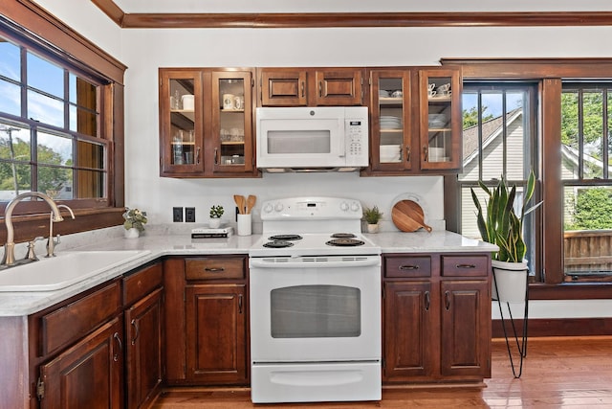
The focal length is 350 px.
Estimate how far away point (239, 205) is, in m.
2.71
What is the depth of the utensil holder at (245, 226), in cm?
265.6
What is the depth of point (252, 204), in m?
2.73
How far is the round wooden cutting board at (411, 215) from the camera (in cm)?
276.2
